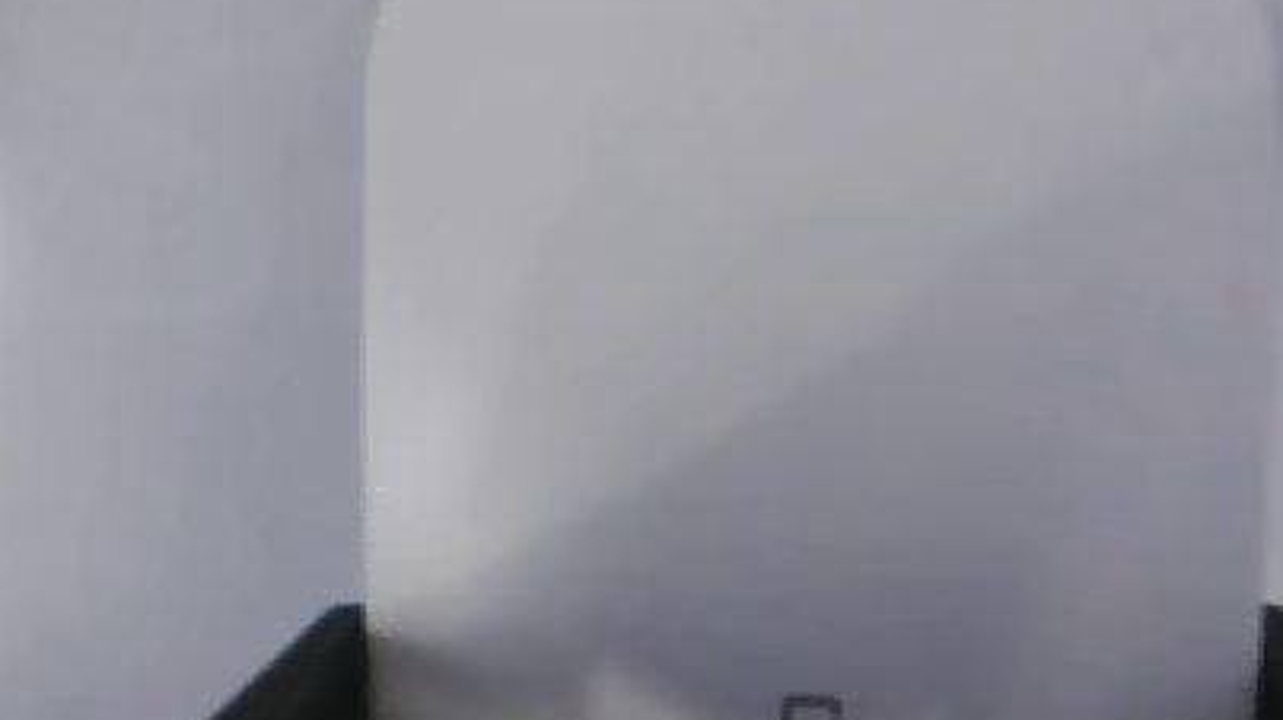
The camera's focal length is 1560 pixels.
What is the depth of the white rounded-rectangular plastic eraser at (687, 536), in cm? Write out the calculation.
Actual span ≈ 5.9 cm
Endpoints: (367, 536), (1259, 536)
Span in the image = 1259 - 367 = 892 px
Depth = focal length * actual span / span in the image = 1560 * 5.9 / 892 = 10.3 cm
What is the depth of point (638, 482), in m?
0.104
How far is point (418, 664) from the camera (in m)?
0.106
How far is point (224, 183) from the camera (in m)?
0.256
